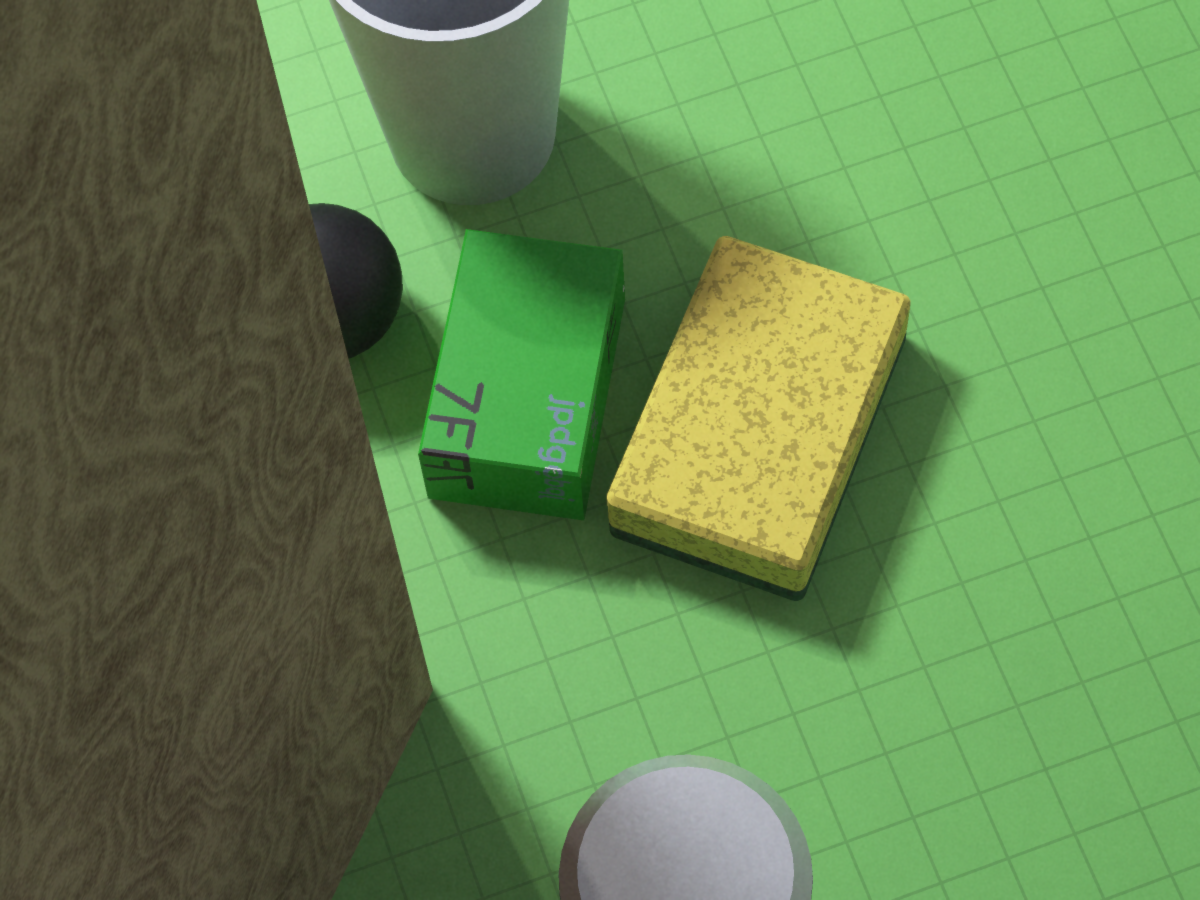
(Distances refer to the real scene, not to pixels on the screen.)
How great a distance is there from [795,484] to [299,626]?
18.0 centimetres

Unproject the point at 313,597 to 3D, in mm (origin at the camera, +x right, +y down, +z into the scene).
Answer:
(-62, 32, 614)

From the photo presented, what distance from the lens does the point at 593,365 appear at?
757 millimetres

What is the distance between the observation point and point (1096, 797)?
0.735 metres

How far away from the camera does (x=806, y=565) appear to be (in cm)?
74.0

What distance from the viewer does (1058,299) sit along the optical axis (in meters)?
0.795

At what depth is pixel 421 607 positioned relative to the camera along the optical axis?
76.3cm

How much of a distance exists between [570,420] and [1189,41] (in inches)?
8.82

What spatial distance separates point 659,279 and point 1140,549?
0.153 m

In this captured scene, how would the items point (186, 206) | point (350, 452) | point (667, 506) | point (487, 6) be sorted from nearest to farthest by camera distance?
point (186, 206) < point (350, 452) < point (667, 506) < point (487, 6)

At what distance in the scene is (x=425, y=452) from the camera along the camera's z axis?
2.456 ft

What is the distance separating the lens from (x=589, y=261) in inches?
30.33

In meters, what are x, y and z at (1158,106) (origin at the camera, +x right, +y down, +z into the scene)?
(0.160, -0.099, 0.820)

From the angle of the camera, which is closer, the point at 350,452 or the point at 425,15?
the point at 350,452

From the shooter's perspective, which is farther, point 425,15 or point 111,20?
point 425,15

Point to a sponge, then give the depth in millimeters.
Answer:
(758, 417), 756 millimeters

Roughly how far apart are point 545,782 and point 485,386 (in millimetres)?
105

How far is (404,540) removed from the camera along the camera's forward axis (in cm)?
77.1
